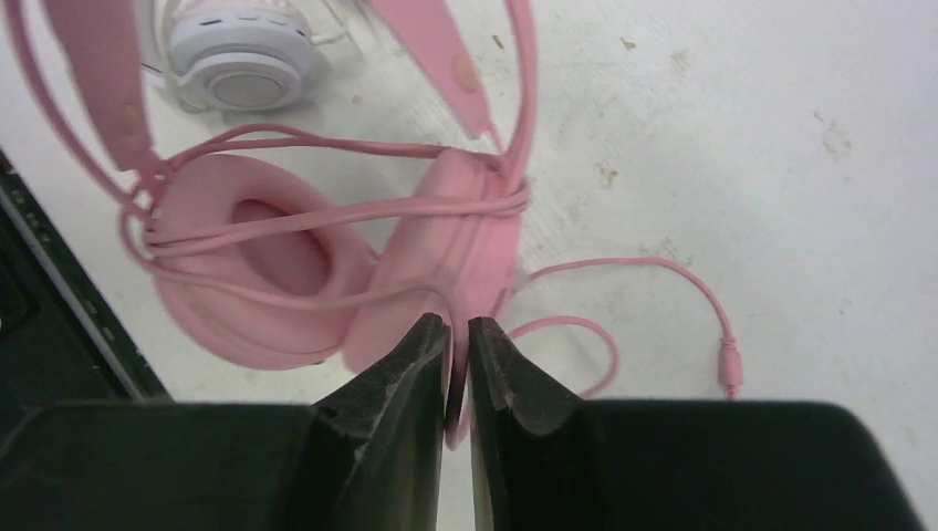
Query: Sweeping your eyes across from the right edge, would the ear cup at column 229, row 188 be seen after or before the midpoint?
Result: after
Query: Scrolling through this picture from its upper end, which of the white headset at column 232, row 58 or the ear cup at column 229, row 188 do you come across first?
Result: the white headset
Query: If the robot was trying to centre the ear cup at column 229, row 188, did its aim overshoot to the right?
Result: yes
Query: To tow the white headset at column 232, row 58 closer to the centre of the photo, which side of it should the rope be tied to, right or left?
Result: right
